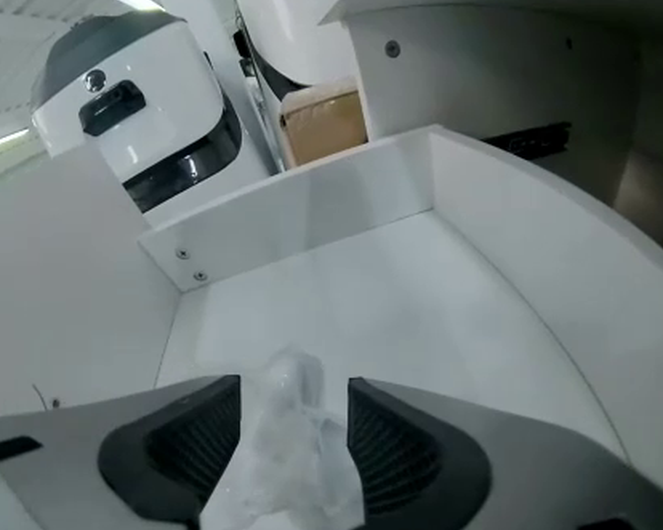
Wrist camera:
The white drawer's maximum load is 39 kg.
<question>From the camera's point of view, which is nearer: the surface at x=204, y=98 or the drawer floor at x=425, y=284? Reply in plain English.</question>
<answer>Going with the drawer floor at x=425, y=284.</answer>
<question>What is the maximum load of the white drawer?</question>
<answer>The white drawer's maximum load is 39 kg.</answer>
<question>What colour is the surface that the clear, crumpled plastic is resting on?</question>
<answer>White.</answer>
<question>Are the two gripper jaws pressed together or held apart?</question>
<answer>They are held apart, with a gap between them.</answer>
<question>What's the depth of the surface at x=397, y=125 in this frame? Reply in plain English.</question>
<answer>20.6cm from the camera.</answer>
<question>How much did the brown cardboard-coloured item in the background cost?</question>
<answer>The photo can't tell us that.</answer>
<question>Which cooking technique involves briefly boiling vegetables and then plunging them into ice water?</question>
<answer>That technique is called blanching.</answer>
